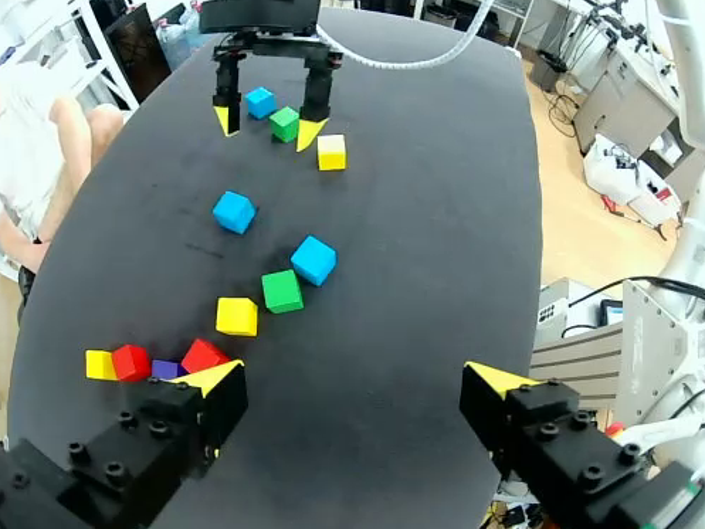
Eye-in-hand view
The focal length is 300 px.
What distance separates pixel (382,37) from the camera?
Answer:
~473 millimeters
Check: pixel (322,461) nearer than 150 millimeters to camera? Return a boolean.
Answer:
False
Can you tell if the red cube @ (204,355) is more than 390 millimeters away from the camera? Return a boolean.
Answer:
False
